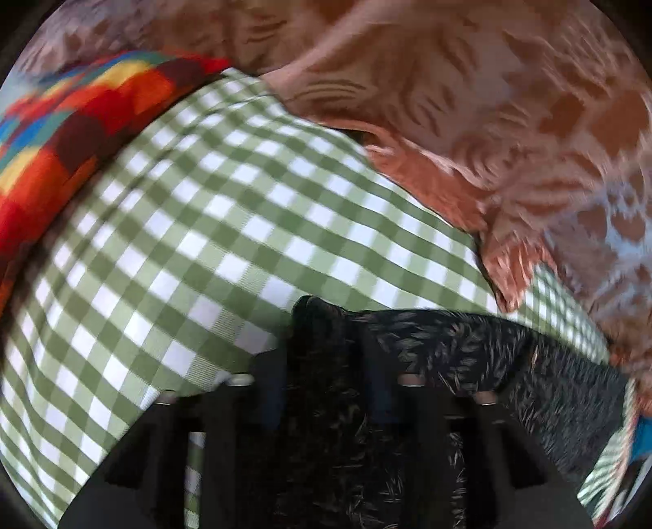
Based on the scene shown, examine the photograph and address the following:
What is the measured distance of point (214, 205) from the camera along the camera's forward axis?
0.470 feet

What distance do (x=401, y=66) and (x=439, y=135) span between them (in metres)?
0.07

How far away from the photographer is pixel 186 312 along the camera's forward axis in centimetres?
11.7

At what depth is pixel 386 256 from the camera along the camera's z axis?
161 millimetres

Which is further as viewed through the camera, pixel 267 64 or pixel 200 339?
pixel 267 64

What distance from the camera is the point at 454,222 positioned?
0.19 meters

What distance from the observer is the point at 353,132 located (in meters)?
0.20

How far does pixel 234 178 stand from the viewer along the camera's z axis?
0.15 m

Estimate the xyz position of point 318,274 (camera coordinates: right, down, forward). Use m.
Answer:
(-0.004, 0.001, 0.145)

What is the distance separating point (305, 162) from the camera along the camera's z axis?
0.17 m

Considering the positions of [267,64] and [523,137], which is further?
[267,64]

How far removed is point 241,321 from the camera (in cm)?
12.4

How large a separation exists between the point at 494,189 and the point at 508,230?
0.04m

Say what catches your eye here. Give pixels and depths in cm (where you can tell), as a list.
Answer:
- pants [468, 346]: 14.5 cm
- bright multicoloured fabric [60, 134]

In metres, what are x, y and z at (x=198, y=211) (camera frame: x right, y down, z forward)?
(-0.080, -0.038, 0.139)

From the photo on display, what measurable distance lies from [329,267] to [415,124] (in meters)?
0.15

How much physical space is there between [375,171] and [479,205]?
0.10 meters

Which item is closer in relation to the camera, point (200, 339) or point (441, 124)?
point (200, 339)
